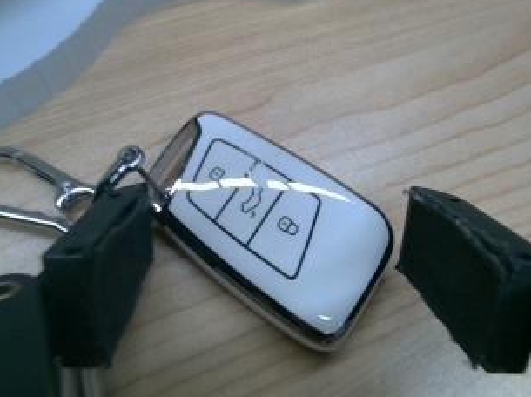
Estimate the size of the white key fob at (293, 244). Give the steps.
True span ≈ 6.2 cm
Edge pixels: (162, 157), (369, 295)
Span in the image = sqrt((369 - 162)^2 + (295 - 157)^2) = 249 px
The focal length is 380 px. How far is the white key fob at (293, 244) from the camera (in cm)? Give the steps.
Distance = focal length * true span / span in the image = 380 * 6.2 / 249 = 9.5 cm
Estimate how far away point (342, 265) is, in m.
0.094
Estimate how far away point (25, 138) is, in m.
0.116
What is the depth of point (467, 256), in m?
0.071
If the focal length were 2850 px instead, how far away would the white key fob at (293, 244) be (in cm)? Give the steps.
Distance = focal length * true span / span in the image = 2850 * 6.2 / 249 = 71.0 cm
